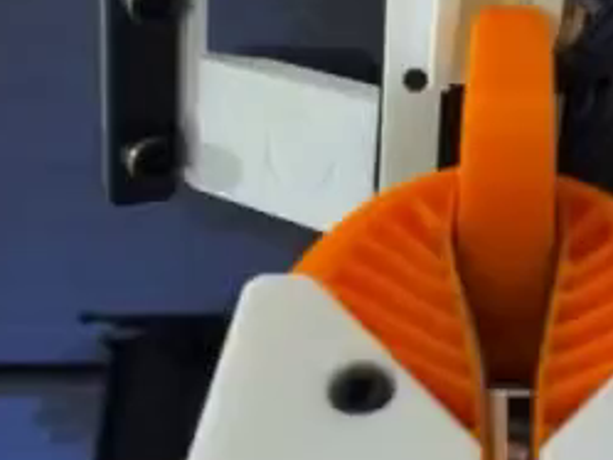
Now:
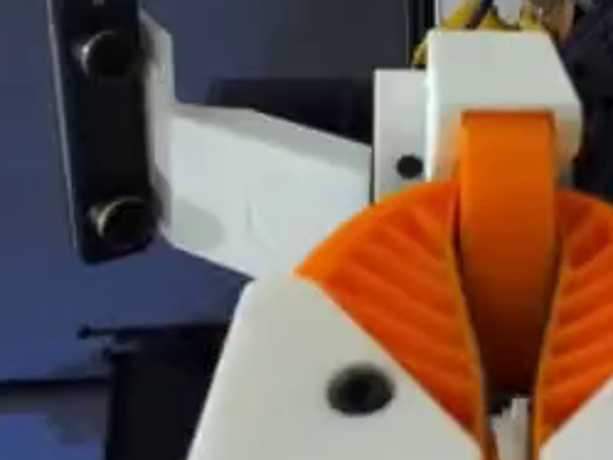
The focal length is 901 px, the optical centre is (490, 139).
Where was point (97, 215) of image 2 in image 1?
[128, 152]
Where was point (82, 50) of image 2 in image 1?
out of view
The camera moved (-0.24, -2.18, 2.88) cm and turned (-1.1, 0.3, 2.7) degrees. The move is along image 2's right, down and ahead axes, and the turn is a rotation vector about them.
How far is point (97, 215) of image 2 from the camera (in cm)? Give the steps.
Match in image 1: (128, 152)
Lens distortion: small
With the camera's turn undone = (128, 152) rotated by (1.1, -0.3, -2.7) degrees = (123, 152)
Parallax in y = 152 − 215 = -63 px
Pixels from centre = 152 − 139 = 13 px
Depth = (focal length × move down − pixels from centre × move ahead) / parallax = (901 × (-2.18) − 13 × 2.88) / (-63) = (-1964.18 − 37.44) / (-63) = -2001.62 / (-63) = 31.8 cm
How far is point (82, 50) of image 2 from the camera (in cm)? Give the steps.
Match in image 1: out of view, so can't triangulate
Estimated depth ≈ 29.3 cm
